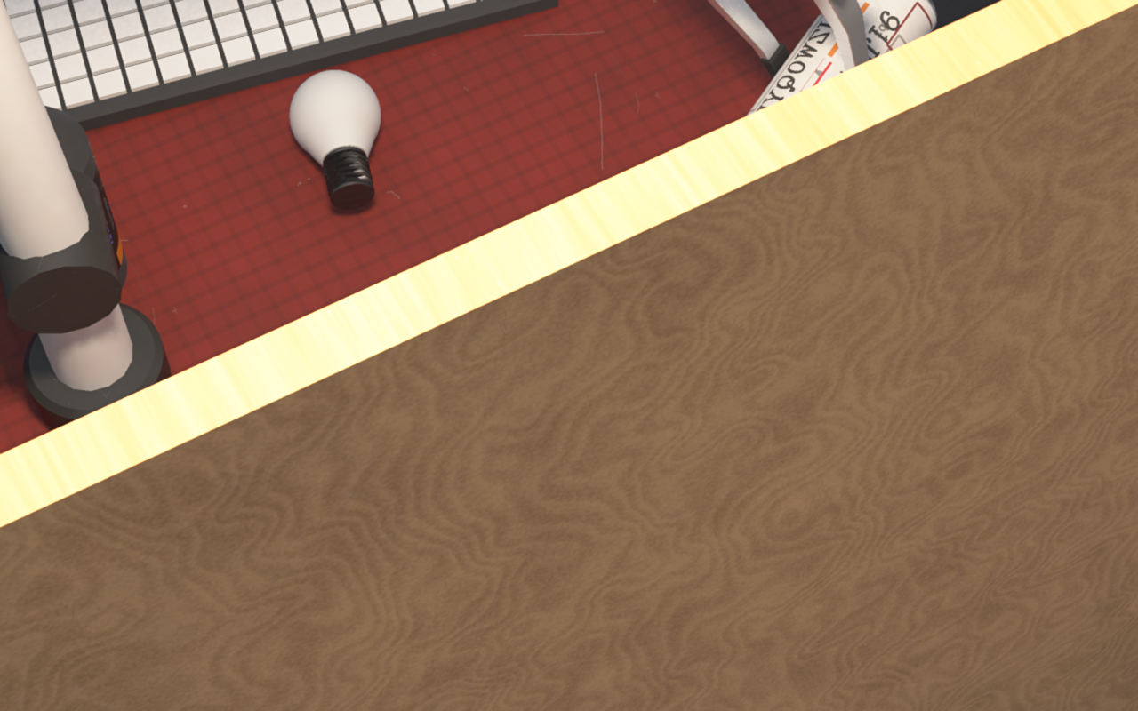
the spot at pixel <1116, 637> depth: 1.21 m
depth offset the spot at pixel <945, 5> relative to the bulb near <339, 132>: 1.29 m
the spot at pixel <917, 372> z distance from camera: 0.84 m
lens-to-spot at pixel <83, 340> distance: 1.25 m
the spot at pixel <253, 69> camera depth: 1.42 m
